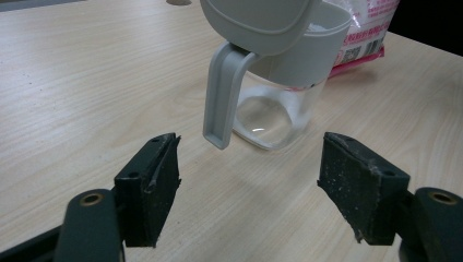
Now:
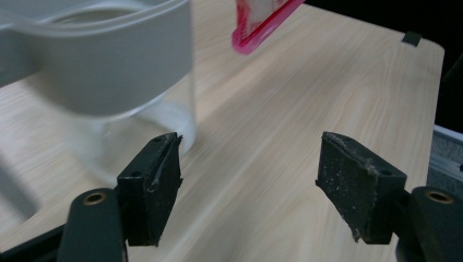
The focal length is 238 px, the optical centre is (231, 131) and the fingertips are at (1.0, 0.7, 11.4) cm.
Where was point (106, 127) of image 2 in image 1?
[245, 101]
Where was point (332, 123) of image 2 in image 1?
[405, 132]
